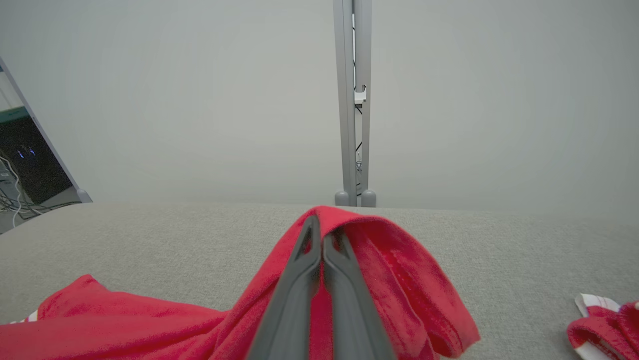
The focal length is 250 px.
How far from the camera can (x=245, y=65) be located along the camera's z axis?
22.01 inches

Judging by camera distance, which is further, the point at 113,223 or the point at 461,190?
the point at 461,190

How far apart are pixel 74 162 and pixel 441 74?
3.803 ft

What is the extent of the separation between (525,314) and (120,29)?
901mm

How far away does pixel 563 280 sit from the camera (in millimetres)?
229

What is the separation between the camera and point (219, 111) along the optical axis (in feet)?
2.07

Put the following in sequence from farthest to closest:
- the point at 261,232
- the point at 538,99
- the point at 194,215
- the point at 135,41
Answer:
1. the point at 135,41
2. the point at 538,99
3. the point at 194,215
4. the point at 261,232

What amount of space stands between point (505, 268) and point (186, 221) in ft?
1.37

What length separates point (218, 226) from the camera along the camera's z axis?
1.168ft

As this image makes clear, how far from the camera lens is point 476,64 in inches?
18.60

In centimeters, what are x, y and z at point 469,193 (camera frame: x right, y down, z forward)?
(37.6, -1.5, 61.3)

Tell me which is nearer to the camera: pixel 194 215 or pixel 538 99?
pixel 194 215

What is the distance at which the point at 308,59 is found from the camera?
529 mm

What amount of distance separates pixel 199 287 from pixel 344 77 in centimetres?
48.9

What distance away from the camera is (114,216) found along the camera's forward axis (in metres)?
0.43

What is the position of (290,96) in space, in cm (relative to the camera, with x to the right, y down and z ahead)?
(-6.6, -24.3, 57.6)

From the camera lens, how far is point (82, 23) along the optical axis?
1.877 feet

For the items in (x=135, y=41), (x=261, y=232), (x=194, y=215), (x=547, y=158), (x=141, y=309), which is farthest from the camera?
(x=135, y=41)

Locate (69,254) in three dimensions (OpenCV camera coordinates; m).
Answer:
(-0.346, 0.075, 0.329)

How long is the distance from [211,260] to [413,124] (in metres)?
0.50

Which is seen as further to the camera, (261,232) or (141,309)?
(261,232)

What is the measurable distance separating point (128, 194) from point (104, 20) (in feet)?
1.73

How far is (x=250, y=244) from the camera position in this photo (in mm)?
309
